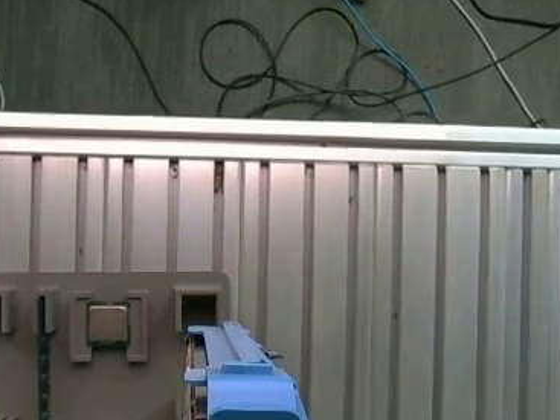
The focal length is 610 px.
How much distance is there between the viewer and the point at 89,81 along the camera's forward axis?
1.352m

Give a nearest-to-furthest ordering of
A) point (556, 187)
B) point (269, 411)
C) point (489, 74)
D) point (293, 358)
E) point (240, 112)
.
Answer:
1. point (269, 411)
2. point (293, 358)
3. point (556, 187)
4. point (240, 112)
5. point (489, 74)

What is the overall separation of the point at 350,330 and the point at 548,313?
0.183 metres

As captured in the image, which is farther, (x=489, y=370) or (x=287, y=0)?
(x=287, y=0)

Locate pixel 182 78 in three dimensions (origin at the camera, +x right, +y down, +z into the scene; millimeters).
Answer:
(-224, -298, 1389)

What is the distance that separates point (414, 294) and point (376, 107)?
3.152 ft

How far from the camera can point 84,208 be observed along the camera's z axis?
51.7cm

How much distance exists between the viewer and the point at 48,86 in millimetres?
1335

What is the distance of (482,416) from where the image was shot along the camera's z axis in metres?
0.558

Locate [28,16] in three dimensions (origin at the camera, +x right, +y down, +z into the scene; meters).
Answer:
(-0.570, -0.441, 1.342)

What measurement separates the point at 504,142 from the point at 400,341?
0.202 m

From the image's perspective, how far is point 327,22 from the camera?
4.784 feet

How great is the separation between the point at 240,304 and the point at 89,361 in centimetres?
13.9

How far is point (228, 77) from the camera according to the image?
1407 mm

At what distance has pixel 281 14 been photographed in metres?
1.441

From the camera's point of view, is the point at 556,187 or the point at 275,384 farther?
the point at 556,187

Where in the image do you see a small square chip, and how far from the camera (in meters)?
(107, 326), 0.489 meters

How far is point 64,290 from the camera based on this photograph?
19.48 inches
